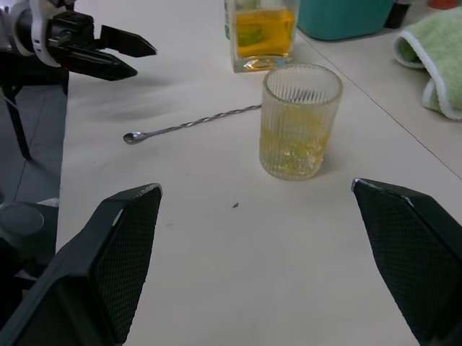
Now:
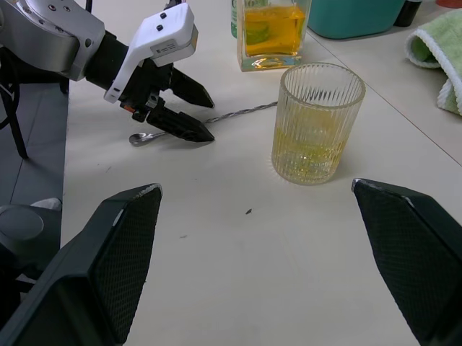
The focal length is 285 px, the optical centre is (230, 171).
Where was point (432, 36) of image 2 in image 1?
[416, 37]
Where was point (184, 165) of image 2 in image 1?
[175, 162]
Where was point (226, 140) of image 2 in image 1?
[216, 139]
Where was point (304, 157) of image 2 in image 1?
[288, 154]
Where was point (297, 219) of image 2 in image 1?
[281, 212]
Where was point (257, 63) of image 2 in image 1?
[249, 64]
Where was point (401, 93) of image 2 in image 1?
[388, 92]
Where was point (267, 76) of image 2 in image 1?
[259, 77]
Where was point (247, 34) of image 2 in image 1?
[239, 37]
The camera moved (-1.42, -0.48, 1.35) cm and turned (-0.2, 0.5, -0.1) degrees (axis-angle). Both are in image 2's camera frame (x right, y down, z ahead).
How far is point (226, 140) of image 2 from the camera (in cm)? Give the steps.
Same point in image 1: (216, 139)
Lens distortion: small
With the camera's turn undone = (216, 139) rotated by (0.2, -0.5, 0.1) degrees = (214, 138)
Shift in x = 214 - 226 = -12 px
Pixels from centre = 214 - 230 = -16 px
Depth = (focal length * move right - pixels from centre * move ahead) / shift = (285 * (-1.42) - (-16) * 1.35) / (-12) = (-404.7 - (-21.6)) / (-12) = -383.1 / (-12) = 31.9 cm
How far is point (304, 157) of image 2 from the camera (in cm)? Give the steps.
Same point in image 1: (288, 154)
Lens distortion: small
With the camera's turn undone = (288, 154) rotated by (0.2, -0.5, 0.1) degrees = (285, 153)
Shift in x = 285 - 304 = -19 px
Pixels from centre = 285 - 230 = 55 px
Depth = (focal length * move right - pixels from centre * move ahead) / shift = (285 * (-1.42) - 55 * 1.35) / (-19) = (-404.7 - 74.25) / (-19) = -478.95 / (-19) = 25.2 cm
